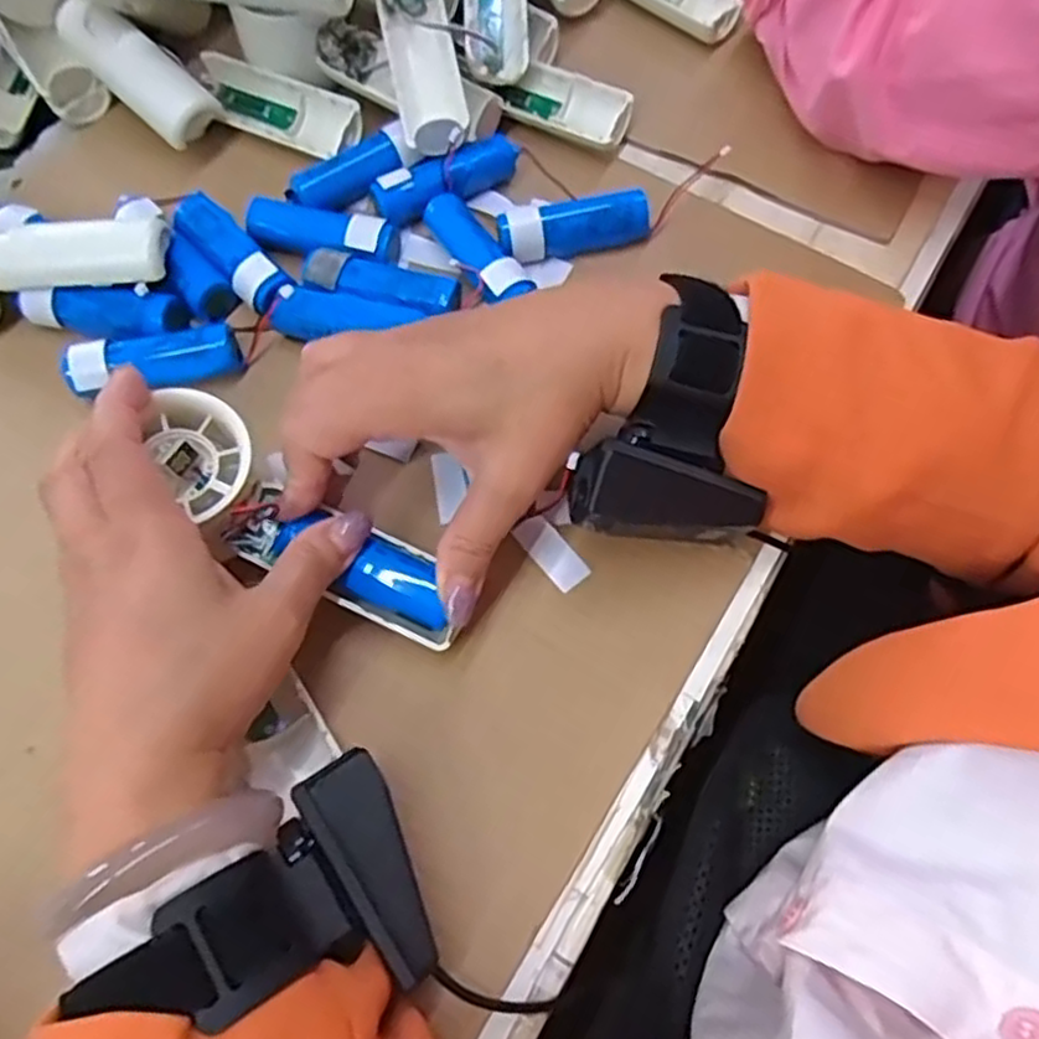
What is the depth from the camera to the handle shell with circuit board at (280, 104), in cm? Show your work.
Opposite edges: (200, 77), (362, 133)
Actual size across the view: about 8.9 cm
Apparent size = sqrt((362 - 200)^2 + (133 - 77)^2) = 171 px
Focal length: about 820 px
Distance from the camera = focal length * actual size / apparent size = 820 * 8.9 / 171 = 42.7 cm
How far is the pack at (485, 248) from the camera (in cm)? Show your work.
Opposite edges: (433, 198), (514, 297)
Actual size across the view: about 6.1 cm
Apparent size = sqrt((514 - 433)^2 + (297 - 198)^2) = 128 px
Distance from the camera = focal length * actual size / apparent size = 820 * 6.1 / 128 = 39.1 cm
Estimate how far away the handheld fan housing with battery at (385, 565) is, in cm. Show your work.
Opposite edges: (149, 420), (451, 644)
Actual size across the view: about 14.6 cm
Apparent size = sqrt((451 - 149)^2 + (644 - 420)^2) = 376 px
Distance from the camera = focal length * actual size / apparent size = 820 * 14.6 / 376 = 31.8 cm
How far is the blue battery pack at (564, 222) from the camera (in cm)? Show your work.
Opposite edges: (498, 240), (652, 215)
Actual size across the view: about 7.6 cm
Apparent size = sqrt((652 - 498)^2 + (240 - 215)^2) = 156 px
Distance from the camera = focal length * actual size / apparent size = 820 * 7.6 / 156 = 39.9 cm
